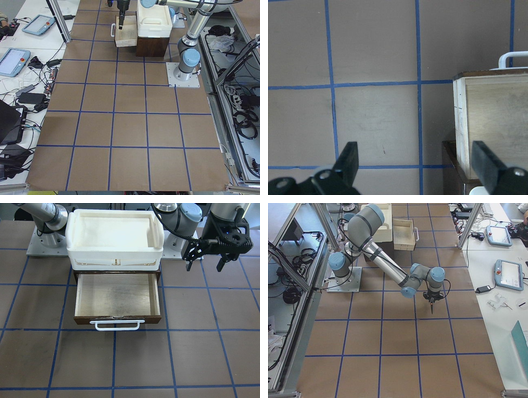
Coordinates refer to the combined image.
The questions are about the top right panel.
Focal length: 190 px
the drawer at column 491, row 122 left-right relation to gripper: right
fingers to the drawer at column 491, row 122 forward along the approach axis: 22 cm
